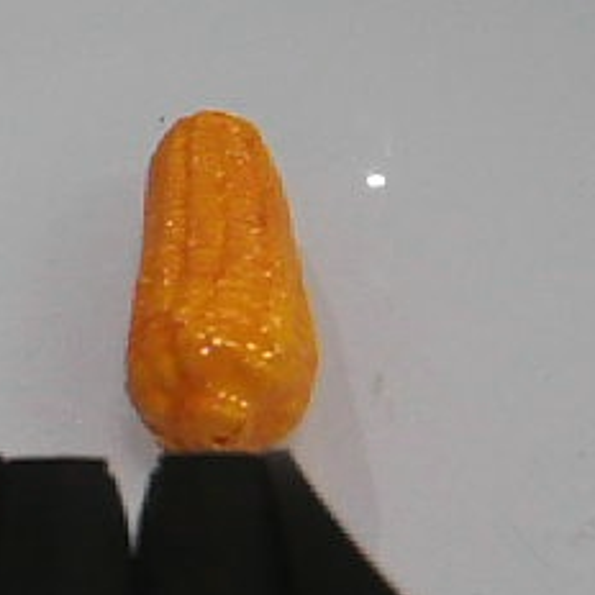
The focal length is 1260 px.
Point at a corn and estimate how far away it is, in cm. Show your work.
Position in the image: (219, 278)
Edges: (137, 278), (306, 284)
Size in pixels = sqrt((306 - 137)^2 + (284 - 278)^2) = 169 px
True size ≈ 4.2 cm
Depth = focal length * true size / size in pixels = 1260 * 4.2 / 169 = 31.3 cm
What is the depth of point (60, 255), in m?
0.39
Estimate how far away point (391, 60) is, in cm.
45.5
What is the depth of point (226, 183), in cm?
34.2
